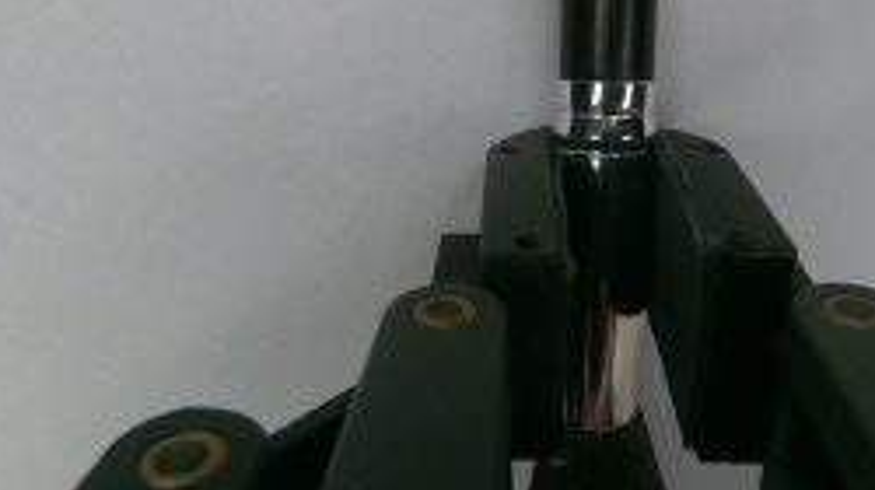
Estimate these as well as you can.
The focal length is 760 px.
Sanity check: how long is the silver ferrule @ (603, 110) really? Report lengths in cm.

1.1

